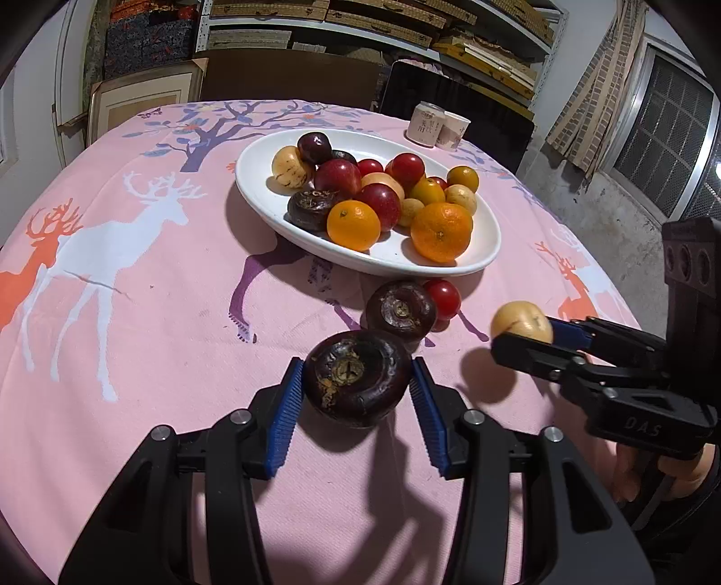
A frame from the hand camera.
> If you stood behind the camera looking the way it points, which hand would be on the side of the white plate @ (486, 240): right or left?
right
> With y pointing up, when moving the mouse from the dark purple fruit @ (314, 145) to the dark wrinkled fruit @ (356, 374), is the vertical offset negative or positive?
negative
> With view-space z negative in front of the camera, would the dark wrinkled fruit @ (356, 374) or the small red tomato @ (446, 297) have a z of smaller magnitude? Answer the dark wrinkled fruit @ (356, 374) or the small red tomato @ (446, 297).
the dark wrinkled fruit
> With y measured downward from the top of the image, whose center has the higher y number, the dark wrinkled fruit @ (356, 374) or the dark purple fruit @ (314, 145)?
the dark wrinkled fruit
